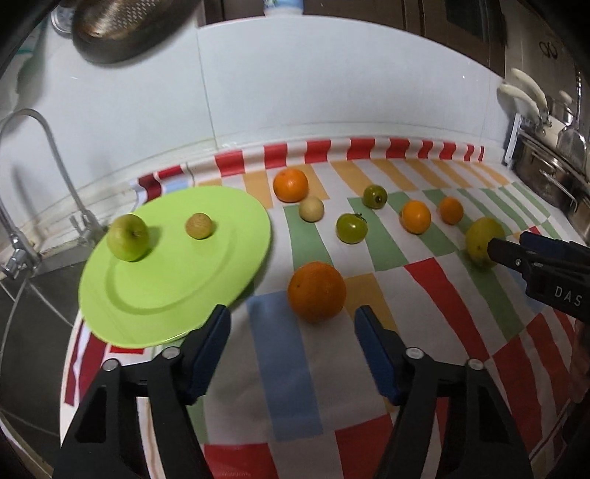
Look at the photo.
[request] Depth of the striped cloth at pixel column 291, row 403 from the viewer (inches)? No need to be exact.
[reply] I'd estimate 5 inches.
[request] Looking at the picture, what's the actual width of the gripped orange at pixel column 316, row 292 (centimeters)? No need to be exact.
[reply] Close to 4 centimeters.
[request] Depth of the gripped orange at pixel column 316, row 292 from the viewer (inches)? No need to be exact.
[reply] That's 5 inches.
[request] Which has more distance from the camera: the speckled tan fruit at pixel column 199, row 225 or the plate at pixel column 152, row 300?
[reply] The speckled tan fruit lies farther out.
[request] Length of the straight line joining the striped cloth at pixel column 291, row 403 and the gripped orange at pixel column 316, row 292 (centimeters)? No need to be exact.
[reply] It's about 7 centimeters.
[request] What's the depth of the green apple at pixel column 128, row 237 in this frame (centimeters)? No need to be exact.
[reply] Around 18 centimeters.
